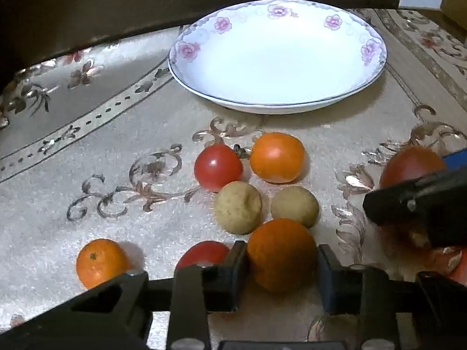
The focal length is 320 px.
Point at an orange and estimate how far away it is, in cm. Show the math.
Position in the image: (278, 155)
Endpoints: (251, 151), (303, 164)
Apparent size = sqrt((303 - 251)**2 + (164 - 151)**2) = 54 px
True size ~ 3.2 cm
Distance from the camera = focal length * true size / apparent size = 320 * 3.2 / 54 = 19.0 cm
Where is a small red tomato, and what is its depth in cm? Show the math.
Position in the image: (217, 165)
Endpoints: (196, 178), (236, 155)
Apparent size = sqrt((236 - 196)**2 + (178 - 155)**2) = 46 px
True size ~ 2.7 cm
Distance from the camera = focal length * true size / apparent size = 320 * 2.7 / 46 = 18.8 cm
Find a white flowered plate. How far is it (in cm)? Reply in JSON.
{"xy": [270, 55], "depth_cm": 28.6}
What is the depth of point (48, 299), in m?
0.143
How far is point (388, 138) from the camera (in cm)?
22.7
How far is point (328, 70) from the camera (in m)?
0.269
